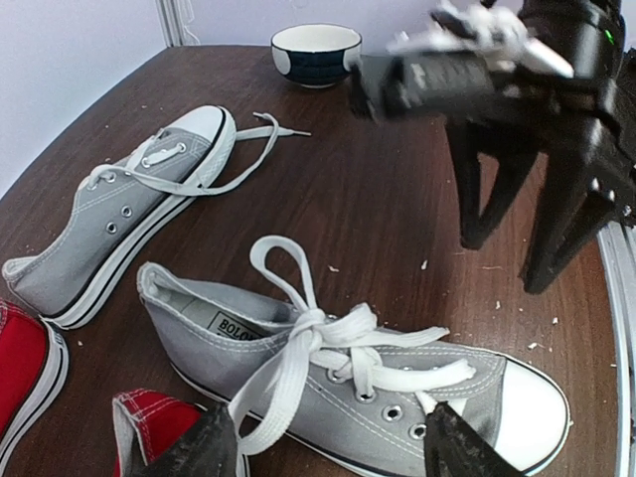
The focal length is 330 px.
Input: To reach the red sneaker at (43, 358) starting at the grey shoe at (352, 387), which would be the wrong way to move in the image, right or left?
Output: Right.
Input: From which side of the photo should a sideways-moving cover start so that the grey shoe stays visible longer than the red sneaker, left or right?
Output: Left.
